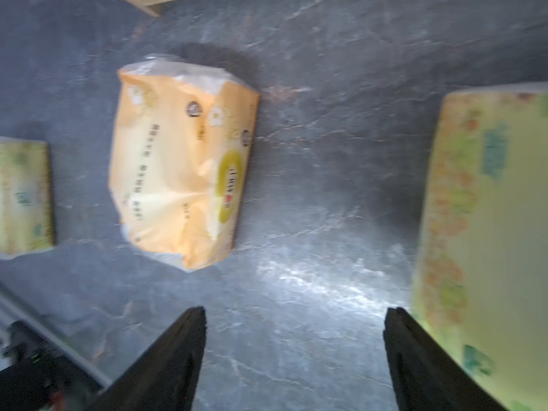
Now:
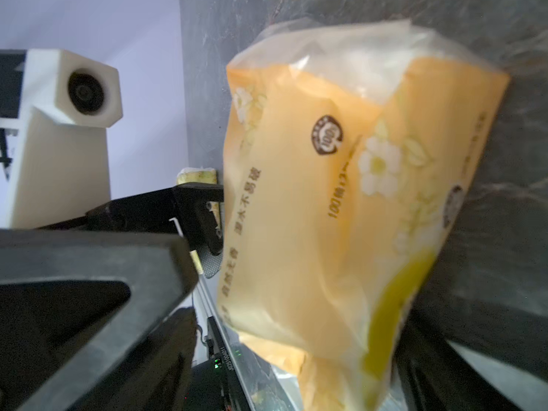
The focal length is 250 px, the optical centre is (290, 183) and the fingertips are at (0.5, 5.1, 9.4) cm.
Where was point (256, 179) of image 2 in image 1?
[157, 129]
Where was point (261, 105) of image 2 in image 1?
[153, 95]
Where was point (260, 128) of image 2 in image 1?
[155, 106]
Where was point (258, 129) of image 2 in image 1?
[154, 106]
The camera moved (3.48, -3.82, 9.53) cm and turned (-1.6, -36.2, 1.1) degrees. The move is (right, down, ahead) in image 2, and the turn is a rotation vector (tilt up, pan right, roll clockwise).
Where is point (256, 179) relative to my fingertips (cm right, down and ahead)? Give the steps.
Same point in image 1: (157, 129)
Lens distortion: small
Without the rotation = (157, 129) rotated by (1.6, 36.2, -1.1) degrees = (325, 129)
Shift in x = 325 - 256 = 69 px
Pixels from centre = 325 - 290 = 35 px
Depth = (focal length × move right - pixels from centre × move ahead) / shift = (250 × 3.48 - 35 × 9.53) / 69 = (870 - 333.55) / 69 = 536.45 / 69 = 7.8 cm
Right of the camera = (x - centre x) × depth / focal length = (256 - 290) × 7.8 / 250 = -1.1 cm
Down from the camera = (y - centre y) × depth / focal length = (179 - 183) × 7.8 / 250 = -0.1 cm
Offset = (right, down, depth) - fingertips = (-1.1, -0.1, 7.8) - (0.5, 5.1, 9.4) = (-1.6, -5.2, -1.6) cm
Between the fingers? no
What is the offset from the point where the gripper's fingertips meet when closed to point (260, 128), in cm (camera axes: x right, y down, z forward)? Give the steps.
Same point in image 1: (155, 106)
Lens distortion: small
Without the rotation = (155, 106) rotated by (1.6, 36.2, -1.1) degrees = (323, 108)
Shift in x = 323 - 260 = 63 px
Pixels from centre = 323 - 290 = 33 px
Depth = (focal length × move right - pixels from centre × move ahead) / shift = (250 × 3.48 - 33 × 9.53) / 63 = (870 - 314.49) / 63 = 555.51 / 63 = 8.8 cm
Right of the camera = (x - centre x) × depth / focal length = (260 - 290) × 8.8 / 250 = -1.1 cm
Down from the camera = (y - centre y) × depth / focal length = (128 - 183) × 8.8 / 250 = -1.9 cm
Offset = (right, down, depth) - fingertips = (-1.1, -1.9, 8.8) - (0.5, 5.1, 9.4) = (-1.6, -7.0, -0.6) cm
Between the fingers? no
